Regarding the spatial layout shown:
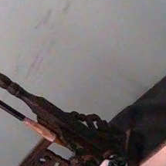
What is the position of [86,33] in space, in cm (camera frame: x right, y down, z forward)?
(0.5, -6.8, 42.5)

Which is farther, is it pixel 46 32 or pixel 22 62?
pixel 22 62

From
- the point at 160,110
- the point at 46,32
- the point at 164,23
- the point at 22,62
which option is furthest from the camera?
the point at 22,62

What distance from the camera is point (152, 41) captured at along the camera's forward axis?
1.341 ft

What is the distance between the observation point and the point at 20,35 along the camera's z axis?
453mm

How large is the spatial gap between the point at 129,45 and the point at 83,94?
12.1 cm

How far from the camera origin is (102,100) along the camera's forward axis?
0.495 meters

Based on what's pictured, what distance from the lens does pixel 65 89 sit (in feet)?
1.633

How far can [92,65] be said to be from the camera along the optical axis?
45.8cm

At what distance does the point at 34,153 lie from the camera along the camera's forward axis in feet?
1.190

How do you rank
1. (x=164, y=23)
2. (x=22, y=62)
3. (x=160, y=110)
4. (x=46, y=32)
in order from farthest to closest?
(x=22, y=62) → (x=46, y=32) → (x=164, y=23) → (x=160, y=110)

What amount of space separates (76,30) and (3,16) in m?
0.108

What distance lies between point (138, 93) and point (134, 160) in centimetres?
15.0

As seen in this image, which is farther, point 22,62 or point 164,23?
point 22,62

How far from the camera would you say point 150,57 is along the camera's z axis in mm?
424

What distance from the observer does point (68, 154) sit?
1.960ft

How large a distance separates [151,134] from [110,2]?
0.172 meters

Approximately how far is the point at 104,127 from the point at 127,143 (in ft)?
0.107

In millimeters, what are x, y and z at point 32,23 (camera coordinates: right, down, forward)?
(-71, -84, 435)

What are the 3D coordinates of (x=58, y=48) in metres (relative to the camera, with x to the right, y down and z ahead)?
(-0.037, -0.051, 0.452)

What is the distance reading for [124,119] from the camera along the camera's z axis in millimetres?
451

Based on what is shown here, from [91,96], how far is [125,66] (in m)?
0.083
